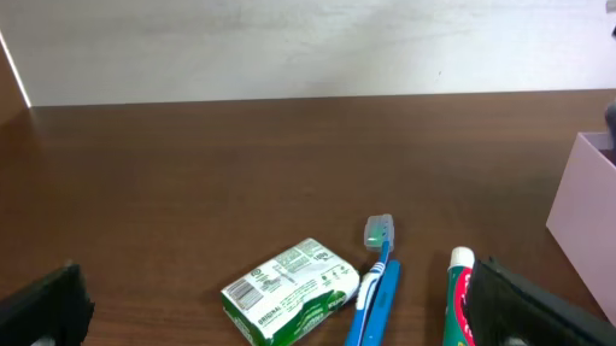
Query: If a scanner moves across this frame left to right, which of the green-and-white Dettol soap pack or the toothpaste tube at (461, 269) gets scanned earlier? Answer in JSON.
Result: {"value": "the green-and-white Dettol soap pack"}
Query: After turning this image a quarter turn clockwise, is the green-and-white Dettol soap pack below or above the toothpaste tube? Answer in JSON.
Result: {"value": "above"}
